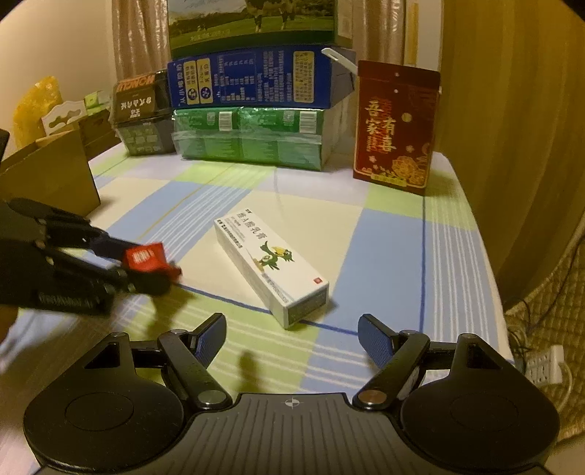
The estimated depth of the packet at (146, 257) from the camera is 19.9 cm.
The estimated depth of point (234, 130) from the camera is 38.2 cm.
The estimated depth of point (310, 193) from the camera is 34.0 cm.
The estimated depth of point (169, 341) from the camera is 8.4 cm.
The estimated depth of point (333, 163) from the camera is 41.3 cm.
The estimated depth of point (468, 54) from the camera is 32.9 cm.
